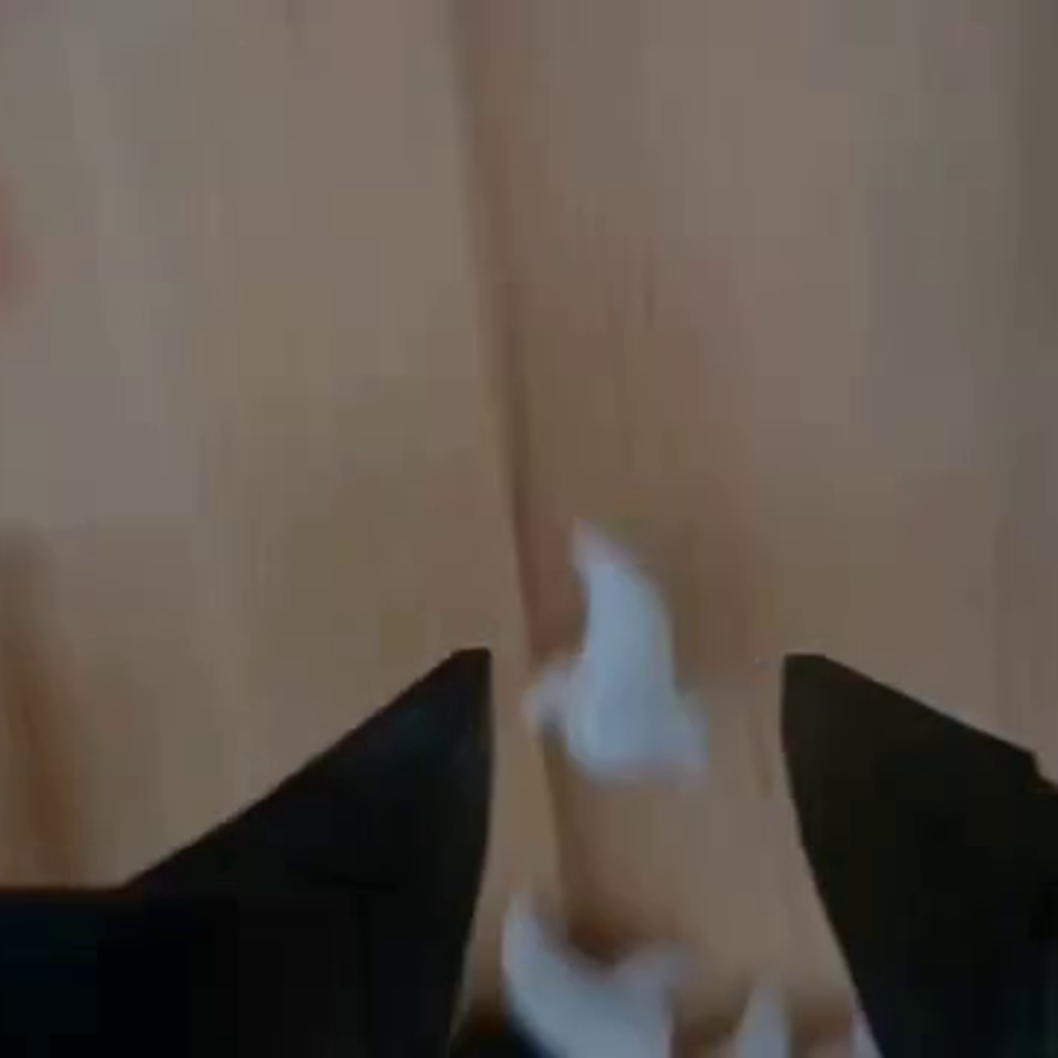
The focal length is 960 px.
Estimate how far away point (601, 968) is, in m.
0.141
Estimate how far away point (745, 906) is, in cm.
14.2
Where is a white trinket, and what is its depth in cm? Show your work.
Pixel: (612, 692)
Opposite edges: (615, 545), (615, 780)
Size in pixels = 780 - 545 = 235 px
Physical size ~ 3.5 cm
Depth = focal length * physical size / size in pixels = 960 * 3.5 / 235 = 14.3 cm
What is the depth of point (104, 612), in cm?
13.8
